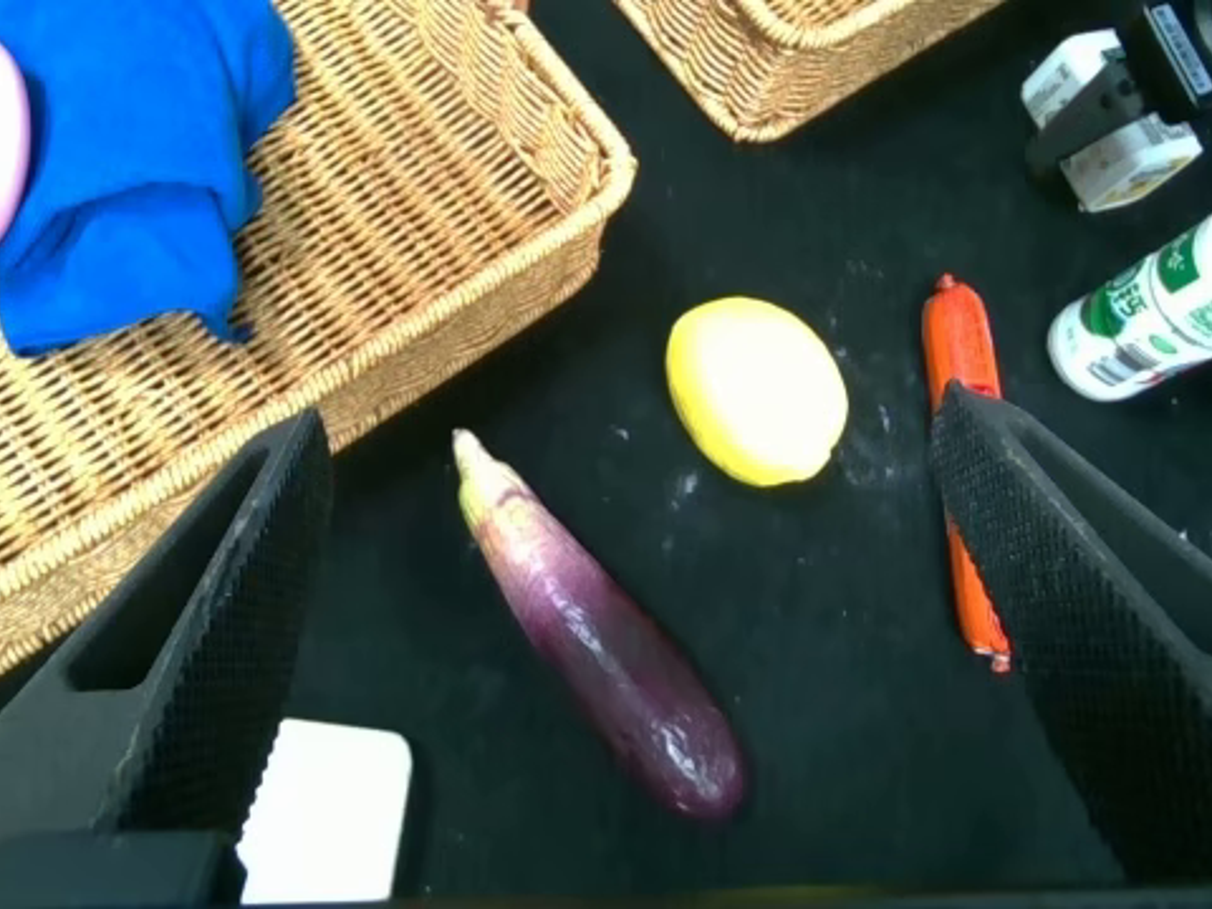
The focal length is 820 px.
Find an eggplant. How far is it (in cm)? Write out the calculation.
Position in the image: (599, 642)
Edge pixels: (457, 466), (733, 811)
Apparent size = sqrt((733 - 457)^2 + (811 - 466)^2) = 442 px
Real size ≈ 16.2 cm
Distance from the camera = focal length * real size / apparent size = 820 * 16.2 / 442 = 30.1 cm
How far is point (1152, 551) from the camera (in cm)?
8.5
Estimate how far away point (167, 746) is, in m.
0.07
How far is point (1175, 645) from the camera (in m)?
0.07
